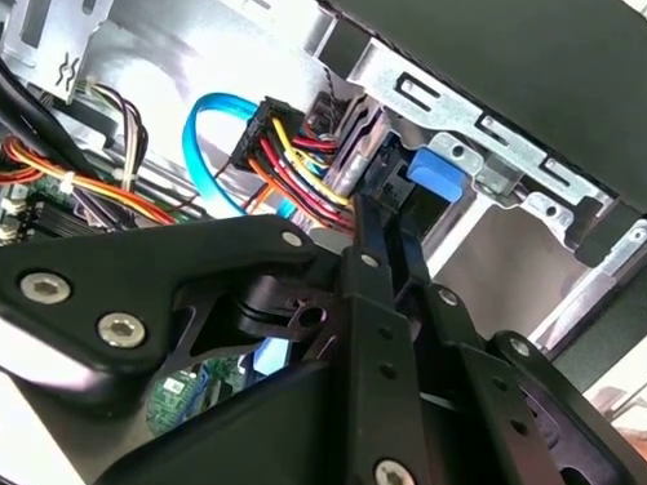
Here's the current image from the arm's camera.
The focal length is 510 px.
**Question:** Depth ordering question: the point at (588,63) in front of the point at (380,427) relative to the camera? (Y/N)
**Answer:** N

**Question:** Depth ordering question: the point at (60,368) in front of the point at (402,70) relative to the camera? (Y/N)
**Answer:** Y

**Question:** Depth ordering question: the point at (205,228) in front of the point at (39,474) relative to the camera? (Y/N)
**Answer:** N

